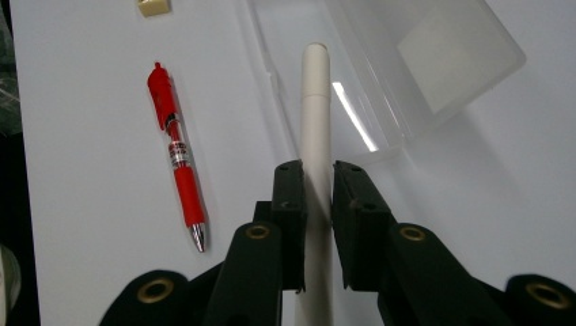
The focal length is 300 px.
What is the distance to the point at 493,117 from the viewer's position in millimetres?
213

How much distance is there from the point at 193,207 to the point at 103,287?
6.8cm

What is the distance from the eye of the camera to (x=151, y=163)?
20.0 centimetres

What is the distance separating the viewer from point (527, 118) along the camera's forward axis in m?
0.21

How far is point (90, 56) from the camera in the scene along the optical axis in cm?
23.9

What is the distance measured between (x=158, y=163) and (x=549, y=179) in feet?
0.86

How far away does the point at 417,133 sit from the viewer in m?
0.21

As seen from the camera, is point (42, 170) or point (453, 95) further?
point (42, 170)

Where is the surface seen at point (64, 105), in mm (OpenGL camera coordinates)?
(-168, 43, -220)

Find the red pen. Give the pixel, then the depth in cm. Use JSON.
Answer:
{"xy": [178, 156], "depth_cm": 19.0}

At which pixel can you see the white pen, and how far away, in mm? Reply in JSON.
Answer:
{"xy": [315, 102], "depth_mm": 101}

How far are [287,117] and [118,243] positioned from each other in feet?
0.45

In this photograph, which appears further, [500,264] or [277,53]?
[277,53]

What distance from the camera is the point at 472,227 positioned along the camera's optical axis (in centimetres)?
18.1

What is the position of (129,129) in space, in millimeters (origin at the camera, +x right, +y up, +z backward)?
(-113, 24, -211)

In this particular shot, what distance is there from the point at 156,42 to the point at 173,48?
0.02m

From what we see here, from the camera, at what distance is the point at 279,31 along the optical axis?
0.25 metres

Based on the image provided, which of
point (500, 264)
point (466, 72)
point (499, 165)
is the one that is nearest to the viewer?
point (466, 72)

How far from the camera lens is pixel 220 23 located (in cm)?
25.2
